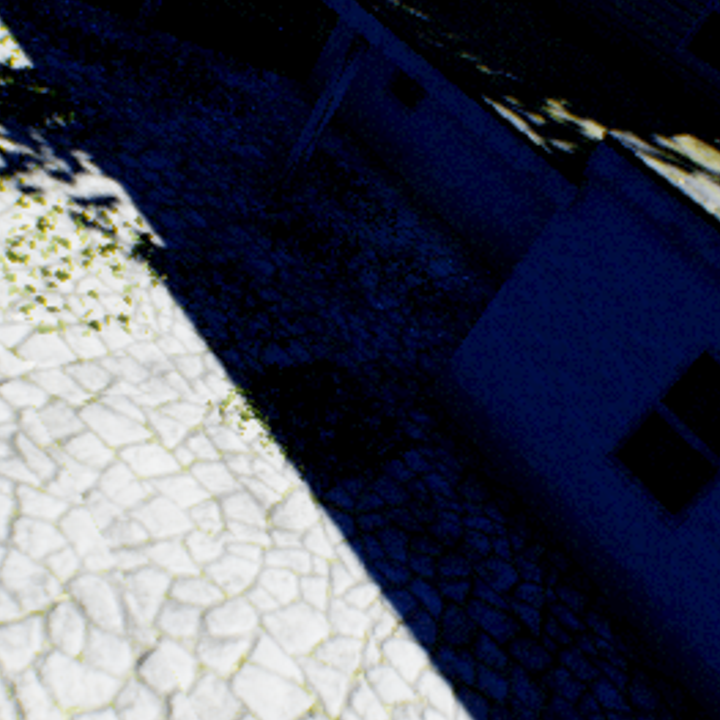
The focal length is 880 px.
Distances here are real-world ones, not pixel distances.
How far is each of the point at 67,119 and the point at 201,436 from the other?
5.65 metres

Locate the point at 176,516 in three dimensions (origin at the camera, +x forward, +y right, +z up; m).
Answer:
(6.41, -1.33, -1.15)

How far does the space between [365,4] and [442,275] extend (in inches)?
172

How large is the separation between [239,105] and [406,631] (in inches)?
439

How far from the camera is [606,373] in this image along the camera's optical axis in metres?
8.72

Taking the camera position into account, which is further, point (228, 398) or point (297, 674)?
point (228, 398)

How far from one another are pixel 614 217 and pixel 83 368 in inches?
206

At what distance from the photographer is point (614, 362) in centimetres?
867

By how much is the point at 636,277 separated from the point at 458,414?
2.56 metres

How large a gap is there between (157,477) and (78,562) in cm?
114

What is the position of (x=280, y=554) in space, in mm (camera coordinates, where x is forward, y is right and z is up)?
(6650, -598, -1493)

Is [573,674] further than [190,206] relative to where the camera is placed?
No

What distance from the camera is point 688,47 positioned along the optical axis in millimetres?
13869

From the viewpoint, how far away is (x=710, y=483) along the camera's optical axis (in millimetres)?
7995

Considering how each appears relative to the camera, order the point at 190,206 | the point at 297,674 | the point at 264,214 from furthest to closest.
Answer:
1. the point at 264,214
2. the point at 190,206
3. the point at 297,674

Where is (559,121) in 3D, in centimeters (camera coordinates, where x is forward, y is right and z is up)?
(1009, 230, 271)

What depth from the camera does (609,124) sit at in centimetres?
1078

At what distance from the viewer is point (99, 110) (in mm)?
11896

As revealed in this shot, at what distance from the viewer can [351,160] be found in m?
16.4

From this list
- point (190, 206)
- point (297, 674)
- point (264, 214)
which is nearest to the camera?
point (297, 674)

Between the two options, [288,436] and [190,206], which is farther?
[190,206]

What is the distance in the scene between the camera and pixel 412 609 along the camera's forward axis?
6922mm

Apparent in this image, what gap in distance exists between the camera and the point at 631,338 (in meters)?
8.55
